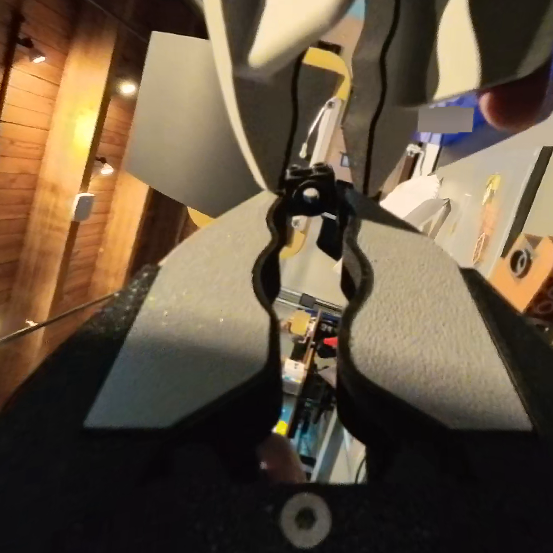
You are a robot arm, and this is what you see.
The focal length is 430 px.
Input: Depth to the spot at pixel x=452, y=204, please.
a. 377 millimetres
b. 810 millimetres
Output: a
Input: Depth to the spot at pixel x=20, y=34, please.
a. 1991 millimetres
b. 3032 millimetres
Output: b
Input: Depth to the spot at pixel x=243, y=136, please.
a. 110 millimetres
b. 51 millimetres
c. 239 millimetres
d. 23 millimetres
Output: a
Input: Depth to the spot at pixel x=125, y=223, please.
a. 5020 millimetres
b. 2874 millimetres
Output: a
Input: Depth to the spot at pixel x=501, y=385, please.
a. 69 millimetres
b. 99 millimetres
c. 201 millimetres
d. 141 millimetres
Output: a
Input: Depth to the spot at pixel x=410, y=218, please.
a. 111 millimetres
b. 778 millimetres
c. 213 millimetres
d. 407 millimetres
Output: d
